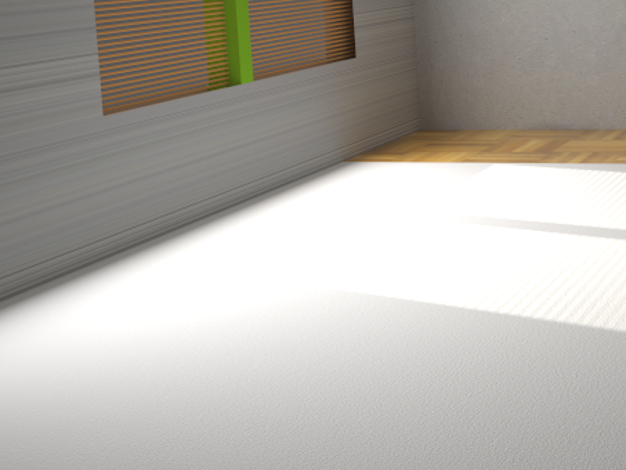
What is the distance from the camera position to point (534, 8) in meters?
8.73

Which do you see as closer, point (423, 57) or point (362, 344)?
point (362, 344)

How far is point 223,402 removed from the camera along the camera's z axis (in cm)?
392

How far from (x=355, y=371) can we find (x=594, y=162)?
3.80m

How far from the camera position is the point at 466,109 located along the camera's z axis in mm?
9162

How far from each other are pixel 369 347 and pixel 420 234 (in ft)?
5.52

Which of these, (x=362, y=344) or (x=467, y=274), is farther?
(x=467, y=274)

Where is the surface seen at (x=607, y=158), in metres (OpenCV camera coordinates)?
(1.84, -0.46, 7.54)

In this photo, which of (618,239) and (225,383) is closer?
(225,383)

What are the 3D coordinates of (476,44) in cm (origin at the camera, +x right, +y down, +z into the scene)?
(121, -141, 901)

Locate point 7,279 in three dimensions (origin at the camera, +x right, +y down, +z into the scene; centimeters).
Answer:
(-126, 17, 539)

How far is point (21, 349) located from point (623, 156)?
4227 mm

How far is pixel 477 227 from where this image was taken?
596cm

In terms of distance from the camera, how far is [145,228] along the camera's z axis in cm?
624

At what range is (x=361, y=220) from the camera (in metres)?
6.33

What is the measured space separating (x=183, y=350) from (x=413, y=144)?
4482 mm

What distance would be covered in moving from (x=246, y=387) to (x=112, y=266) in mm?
1943

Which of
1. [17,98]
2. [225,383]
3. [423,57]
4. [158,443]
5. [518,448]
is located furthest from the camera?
[423,57]

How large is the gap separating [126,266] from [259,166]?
1.59 meters

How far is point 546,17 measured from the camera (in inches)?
343

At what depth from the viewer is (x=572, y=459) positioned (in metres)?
3.25

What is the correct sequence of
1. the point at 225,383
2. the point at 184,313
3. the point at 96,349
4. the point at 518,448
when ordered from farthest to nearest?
the point at 184,313 > the point at 96,349 > the point at 225,383 > the point at 518,448

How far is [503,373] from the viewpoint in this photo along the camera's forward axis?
3.93m
